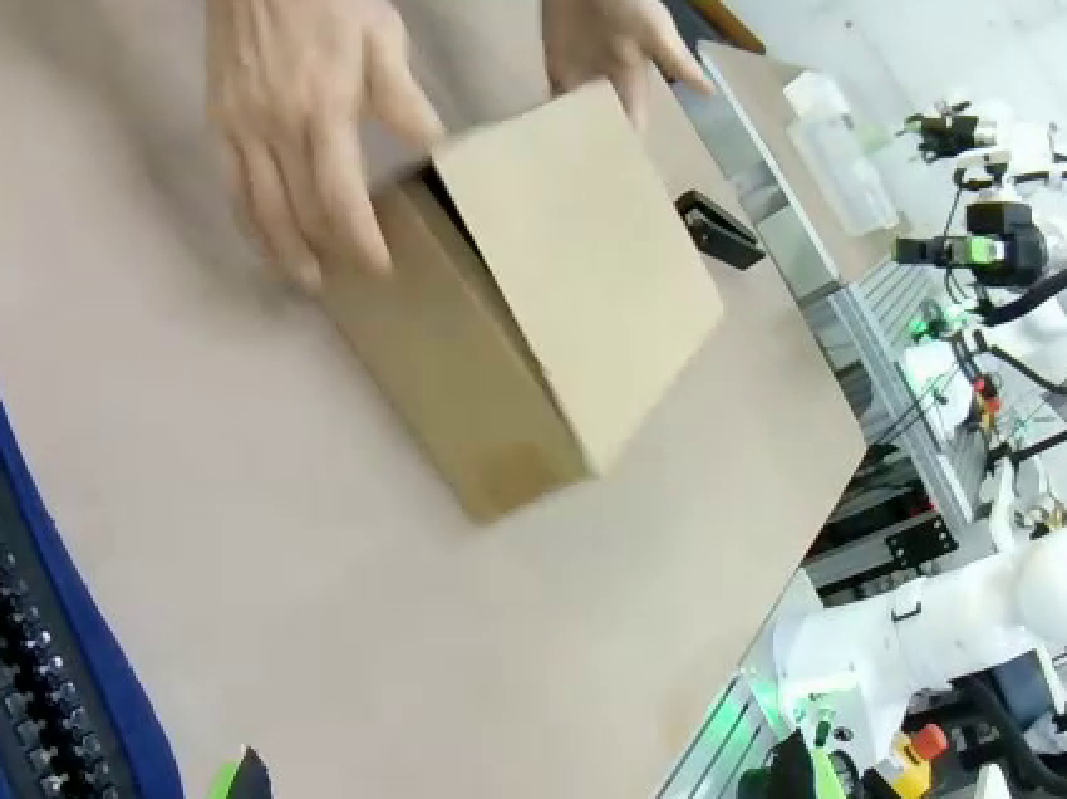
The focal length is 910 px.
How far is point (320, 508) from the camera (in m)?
0.438
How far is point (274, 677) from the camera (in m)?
0.389
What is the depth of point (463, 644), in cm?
47.1
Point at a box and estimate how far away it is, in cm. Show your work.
Position in the image: (548, 300)
Edges: (440, 149), (618, 455)
Size in the image = √((618 - 440)² + (455 - 149)²) = 354 px
True size ≈ 17.7 cm
Depth = focal length · true size / size in the image = 910 · 17.7 / 354 = 45.5 cm
